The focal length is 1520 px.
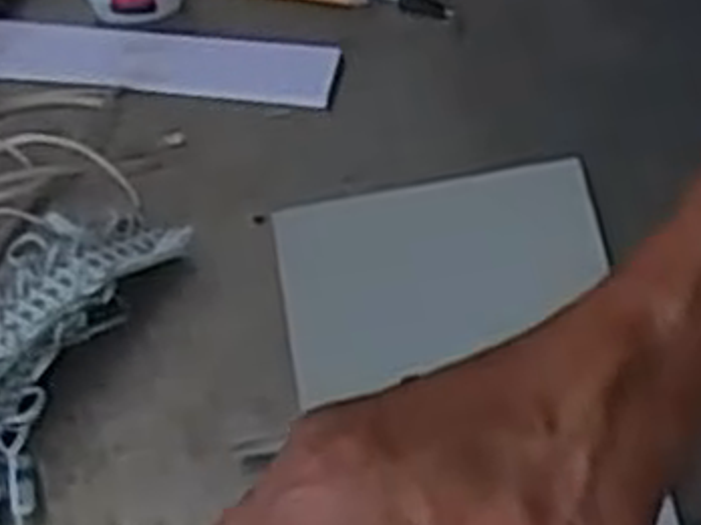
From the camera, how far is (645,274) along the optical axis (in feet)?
1.130

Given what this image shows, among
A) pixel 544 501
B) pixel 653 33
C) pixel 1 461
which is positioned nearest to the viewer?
pixel 544 501

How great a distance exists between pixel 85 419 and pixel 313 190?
5.52 inches

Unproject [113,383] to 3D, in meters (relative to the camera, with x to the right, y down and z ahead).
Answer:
(-0.099, 0.051, 0.643)

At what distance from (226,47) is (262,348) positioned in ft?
0.502

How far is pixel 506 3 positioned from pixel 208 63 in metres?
0.143

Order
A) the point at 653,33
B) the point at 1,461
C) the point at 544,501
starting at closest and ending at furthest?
the point at 544,501
the point at 1,461
the point at 653,33

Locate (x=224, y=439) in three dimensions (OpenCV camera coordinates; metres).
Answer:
(-0.051, 0.072, 0.618)

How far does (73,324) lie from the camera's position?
24.80 inches

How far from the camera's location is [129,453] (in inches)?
24.52

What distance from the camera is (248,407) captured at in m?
0.628

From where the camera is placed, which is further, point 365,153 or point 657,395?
point 365,153

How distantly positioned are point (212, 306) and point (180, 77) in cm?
11.7

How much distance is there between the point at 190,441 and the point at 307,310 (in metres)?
0.081

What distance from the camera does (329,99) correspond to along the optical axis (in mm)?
699

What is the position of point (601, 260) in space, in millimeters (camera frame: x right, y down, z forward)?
(110, -1, 662)

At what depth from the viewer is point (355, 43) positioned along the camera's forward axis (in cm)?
71.1

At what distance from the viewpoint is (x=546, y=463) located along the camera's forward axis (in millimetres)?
322

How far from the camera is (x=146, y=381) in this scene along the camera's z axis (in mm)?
642

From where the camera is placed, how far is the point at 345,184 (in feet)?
2.211

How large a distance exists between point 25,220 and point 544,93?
0.779 feet

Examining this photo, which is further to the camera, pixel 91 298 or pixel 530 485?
pixel 91 298

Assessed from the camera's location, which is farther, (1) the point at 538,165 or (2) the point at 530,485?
(1) the point at 538,165
